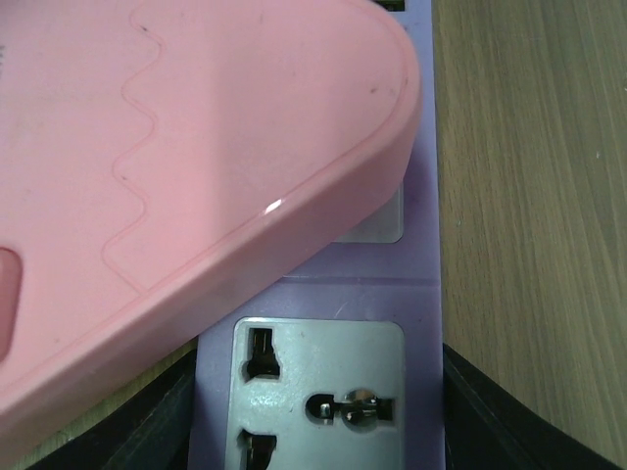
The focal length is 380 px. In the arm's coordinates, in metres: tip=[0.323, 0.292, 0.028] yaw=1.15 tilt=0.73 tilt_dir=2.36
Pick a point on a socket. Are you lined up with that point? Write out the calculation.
Socket: pixel (329, 411)
Where the gripper would land, going straight down: (317, 368)
Error right in the picture ≈ -0.004 m
Error up in the picture ≈ -0.006 m
Picture right, in the arm's axes = (cos(yaw), sin(yaw)) = (cos(1.15), sin(1.15)) = (0.408, 0.913)
Picture up, in the arm's axes = (-sin(yaw), cos(yaw)) = (-0.913, 0.408)
Move = error right * picture right + error up * picture up = -0.004 * (0.408, 0.913) + (-0.006) * (-0.913, 0.408) = (0.004, -0.006) m
Goal = tip + move = (0.323, 0.292) + (0.004, -0.006) = (0.327, 0.286) m
Length of the move = sqrt(0.004^2 + (-0.006)^2) = 0.007 m
Lined up (within 0.02 m)? 0.007 < 0.02, so yes
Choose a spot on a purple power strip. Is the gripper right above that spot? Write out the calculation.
Purple power strip: pixel (354, 281)
Where the gripper would land, going straight down: (317, 368)
Error right in the picture ≈ 0.000 m
Error up in the picture ≈ 0.019 m
Picture right, in the arm's axes = (cos(yaw), sin(yaw)) = (cos(1.15), sin(1.15)) = (0.408, 0.913)
Picture up, in the arm's axes = (-sin(yaw), cos(yaw)) = (-0.913, 0.408)
Move = error right * picture right + error up * picture up = 0.000 * (0.408, 0.913) + 0.019 * (-0.913, 0.408) = (-0.017, 0.008) m
Goal = tip + move = (0.323, 0.292) + (-0.017, 0.008) = (0.306, 0.300) m
Length of the move = sqrt((-0.017)^2 + 0.008^2) = 0.019 m
Lined up (within 0.02 m)? 0.019 < 0.02, so yes
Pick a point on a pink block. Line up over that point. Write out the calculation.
Pink block: pixel (192, 144)
Where the gripper would land, going straight down: (317, 368)
Error right in the picture ≈ -0.031 m
Error up in the picture ≈ 0.035 m
Picture right, in the arm's axes = (cos(yaw), sin(yaw)) = (cos(1.15), sin(1.15)) = (0.408, 0.913)
Picture up, in the arm's axes = (-sin(yaw), cos(yaw)) = (-0.913, 0.408)
Move = error right * picture right + error up * picture up = -0.031 * (0.408, 0.913) + 0.035 * (-0.913, 0.408) = (-0.045, -0.014) m
Goal = tip + move = (0.323, 0.292) + (-0.045, -0.014) = (0.278, 0.278) m
Length of the move = sqrt((-0.045)^2 + (-0.014)^2) = 0.047 m
Already lined up (within 0.02 m)? 0.047 >= 0.02, so no
